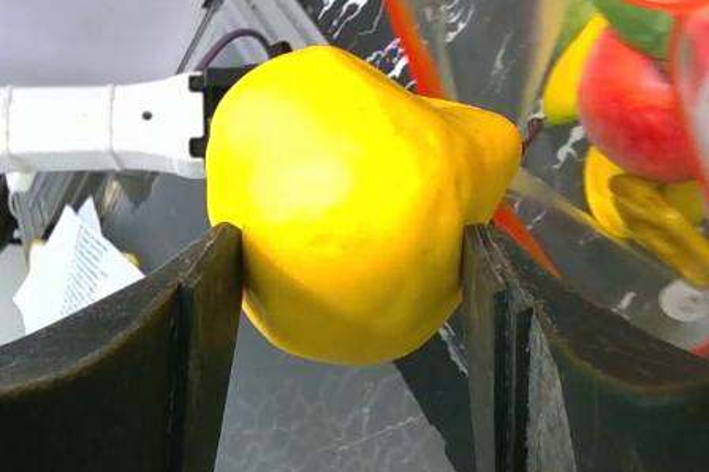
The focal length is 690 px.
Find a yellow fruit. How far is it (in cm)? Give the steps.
Position in the image: (347, 190)
Endpoints: (282, 348), (392, 79)
Apparent size = √((392 − 282)² + (348 − 79)²) = 291 px
Physical size ≈ 6.1 cm
Distance from the camera = focal length × physical size ÷ apparent size = 690 × 6.1 ÷ 291 = 14.5 cm
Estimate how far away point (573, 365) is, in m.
0.07
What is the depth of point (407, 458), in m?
0.49
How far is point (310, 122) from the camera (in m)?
0.14
